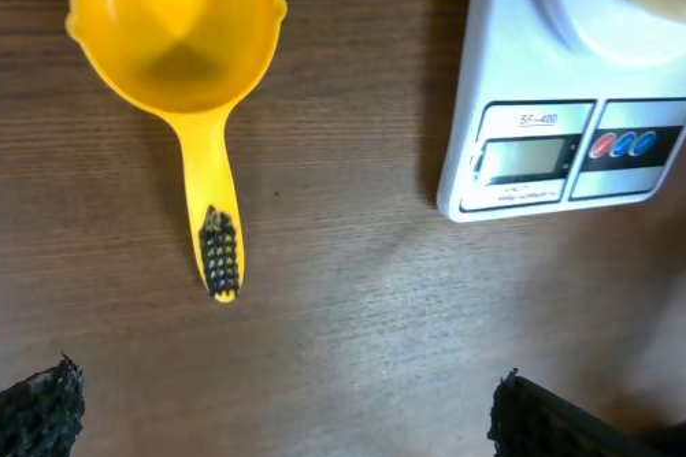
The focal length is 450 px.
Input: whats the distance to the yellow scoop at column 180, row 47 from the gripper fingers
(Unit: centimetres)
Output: 13.7 cm.
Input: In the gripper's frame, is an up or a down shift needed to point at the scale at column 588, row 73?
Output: Up.
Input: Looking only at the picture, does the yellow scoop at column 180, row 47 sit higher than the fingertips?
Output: Yes.
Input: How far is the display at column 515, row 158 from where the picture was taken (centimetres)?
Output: 21.9 cm.
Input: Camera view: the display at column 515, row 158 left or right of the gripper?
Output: Right.
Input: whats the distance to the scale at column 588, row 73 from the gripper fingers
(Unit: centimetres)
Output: 21.3 cm.
